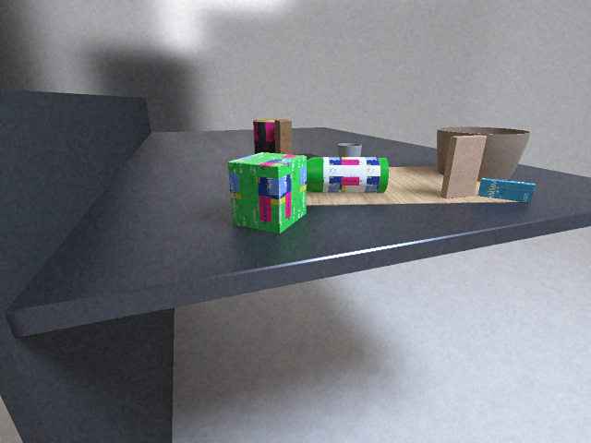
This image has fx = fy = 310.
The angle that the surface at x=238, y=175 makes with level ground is 90 degrees.
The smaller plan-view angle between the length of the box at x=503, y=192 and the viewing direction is 59 degrees.
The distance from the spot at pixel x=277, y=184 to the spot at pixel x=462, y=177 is 359 mm.
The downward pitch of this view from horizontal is 21 degrees.
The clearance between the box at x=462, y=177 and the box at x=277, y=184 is 265 mm.
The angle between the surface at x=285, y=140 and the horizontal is 90 degrees.
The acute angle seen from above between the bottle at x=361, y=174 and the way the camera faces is 89 degrees.
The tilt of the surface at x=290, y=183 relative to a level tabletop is 90 degrees.
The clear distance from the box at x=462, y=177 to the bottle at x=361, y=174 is 99 mm.
